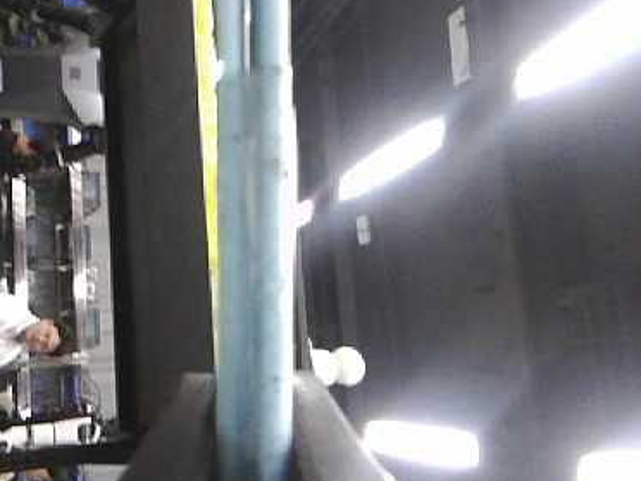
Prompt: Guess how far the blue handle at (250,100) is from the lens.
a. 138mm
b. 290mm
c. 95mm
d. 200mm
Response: c.

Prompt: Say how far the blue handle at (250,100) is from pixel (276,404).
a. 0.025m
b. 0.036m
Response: b.

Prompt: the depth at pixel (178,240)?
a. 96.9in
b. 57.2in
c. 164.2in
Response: b.

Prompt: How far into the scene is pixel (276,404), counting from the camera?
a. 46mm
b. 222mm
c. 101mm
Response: c.

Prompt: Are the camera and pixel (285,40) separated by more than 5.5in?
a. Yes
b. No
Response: b.

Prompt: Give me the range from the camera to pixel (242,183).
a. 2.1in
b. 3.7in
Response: b.

